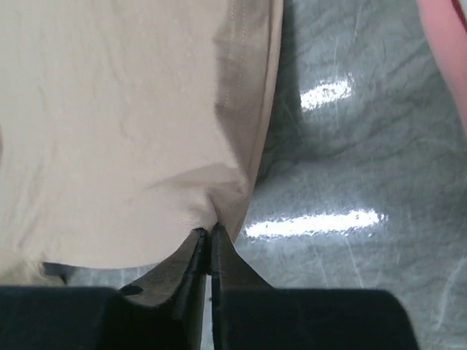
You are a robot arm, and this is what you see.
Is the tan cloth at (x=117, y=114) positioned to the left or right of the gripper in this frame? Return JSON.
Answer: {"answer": "left"}
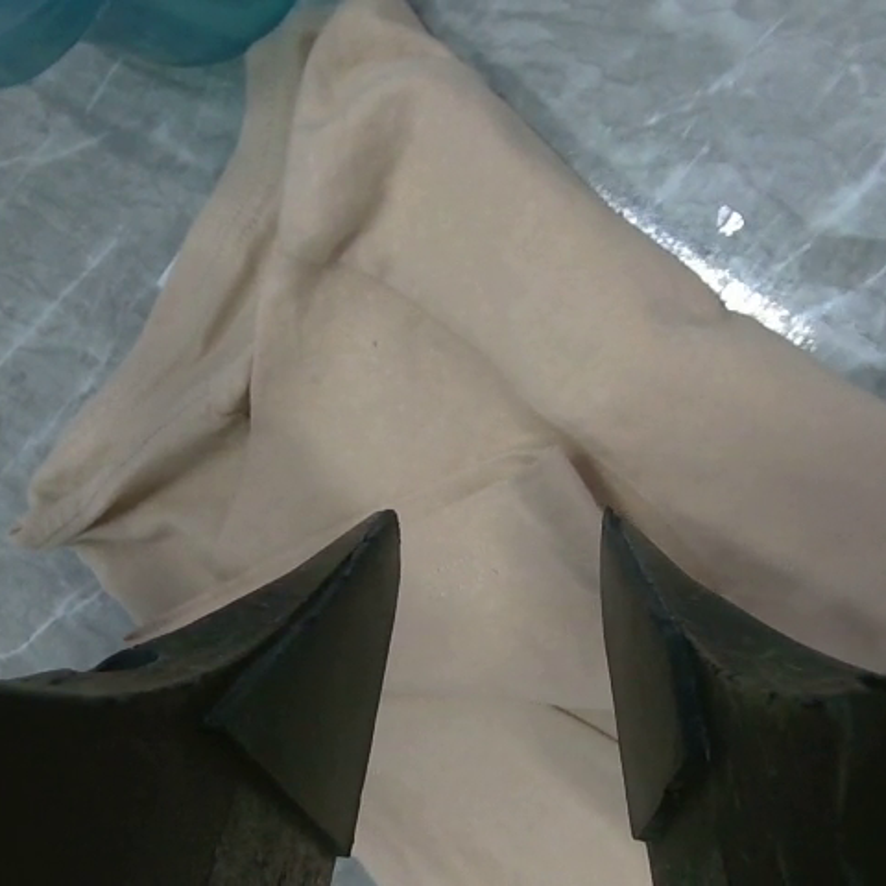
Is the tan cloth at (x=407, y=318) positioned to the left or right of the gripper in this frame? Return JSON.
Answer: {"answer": "left"}
